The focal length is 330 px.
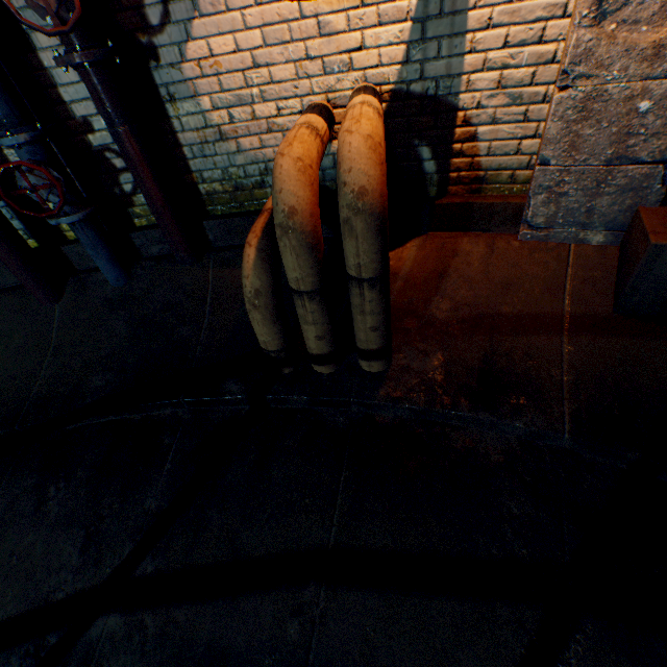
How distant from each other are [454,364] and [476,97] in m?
1.63

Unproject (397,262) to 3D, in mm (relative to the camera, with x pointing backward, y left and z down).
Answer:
(-2523, -485, -540)

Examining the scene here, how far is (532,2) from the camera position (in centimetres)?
170

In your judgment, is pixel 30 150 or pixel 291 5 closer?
pixel 291 5

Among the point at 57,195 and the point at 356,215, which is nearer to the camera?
the point at 356,215

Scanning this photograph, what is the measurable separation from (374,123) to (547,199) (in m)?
1.33

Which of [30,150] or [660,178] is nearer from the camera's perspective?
[660,178]

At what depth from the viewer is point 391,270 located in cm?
252

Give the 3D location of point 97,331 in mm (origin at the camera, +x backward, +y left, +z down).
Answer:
(-2691, 1905, -13)

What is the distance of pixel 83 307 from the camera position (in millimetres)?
2799

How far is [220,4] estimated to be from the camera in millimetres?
1947

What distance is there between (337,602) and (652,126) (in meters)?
2.73

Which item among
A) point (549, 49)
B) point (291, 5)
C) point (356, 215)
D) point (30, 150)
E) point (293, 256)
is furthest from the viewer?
point (30, 150)

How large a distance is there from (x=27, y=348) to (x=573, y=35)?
13.3 ft

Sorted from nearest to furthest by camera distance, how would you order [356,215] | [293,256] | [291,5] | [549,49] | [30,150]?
[356,215] < [293,256] < [549,49] < [291,5] < [30,150]

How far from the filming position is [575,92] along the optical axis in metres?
1.73

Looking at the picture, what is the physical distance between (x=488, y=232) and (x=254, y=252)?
1717 mm

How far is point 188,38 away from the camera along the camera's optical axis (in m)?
2.06

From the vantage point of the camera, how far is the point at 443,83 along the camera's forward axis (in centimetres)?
202

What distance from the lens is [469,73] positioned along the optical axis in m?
1.96

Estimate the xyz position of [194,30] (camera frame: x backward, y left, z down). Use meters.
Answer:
(-2.03, 0.85, -1.84)

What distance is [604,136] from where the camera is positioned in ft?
5.90

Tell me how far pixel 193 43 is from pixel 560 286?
110 inches
